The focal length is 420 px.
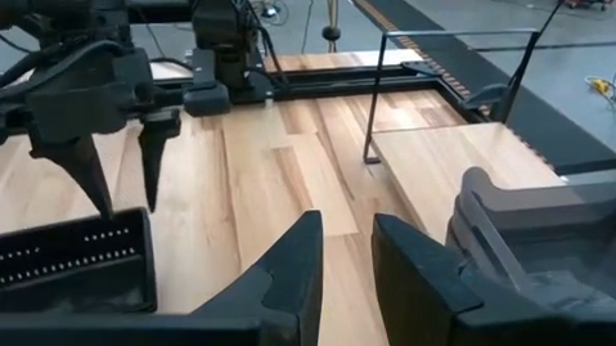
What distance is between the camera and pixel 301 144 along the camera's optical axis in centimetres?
59.8

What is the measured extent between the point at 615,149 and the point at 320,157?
2183 mm

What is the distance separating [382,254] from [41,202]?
0.511 m

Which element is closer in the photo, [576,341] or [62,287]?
[576,341]

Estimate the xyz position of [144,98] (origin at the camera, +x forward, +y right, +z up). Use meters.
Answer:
(0.297, -0.117, 0.054)

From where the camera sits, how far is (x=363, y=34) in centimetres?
309.5

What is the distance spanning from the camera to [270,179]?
538mm

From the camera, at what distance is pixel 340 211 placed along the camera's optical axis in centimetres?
49.8

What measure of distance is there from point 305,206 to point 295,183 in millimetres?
43

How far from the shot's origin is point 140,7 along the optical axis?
89.0cm

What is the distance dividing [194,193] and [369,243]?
21.8cm

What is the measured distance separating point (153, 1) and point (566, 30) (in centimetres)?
369.0

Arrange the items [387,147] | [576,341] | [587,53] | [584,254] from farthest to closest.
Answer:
[587,53], [387,147], [584,254], [576,341]

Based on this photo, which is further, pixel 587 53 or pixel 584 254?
pixel 587 53

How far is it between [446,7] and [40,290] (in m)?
3.969

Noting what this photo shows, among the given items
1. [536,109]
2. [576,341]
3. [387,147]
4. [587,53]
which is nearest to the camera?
[576,341]

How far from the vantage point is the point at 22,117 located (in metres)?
0.279

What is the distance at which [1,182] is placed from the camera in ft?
1.681

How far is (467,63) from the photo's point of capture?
2.745 meters

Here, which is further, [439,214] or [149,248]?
[439,214]

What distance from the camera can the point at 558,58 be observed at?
9.748 ft

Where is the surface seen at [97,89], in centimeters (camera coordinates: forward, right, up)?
(26.0, -13.2, 5.3)

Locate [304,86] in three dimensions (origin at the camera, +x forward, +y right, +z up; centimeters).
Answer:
(70.5, -0.6, 14.7)
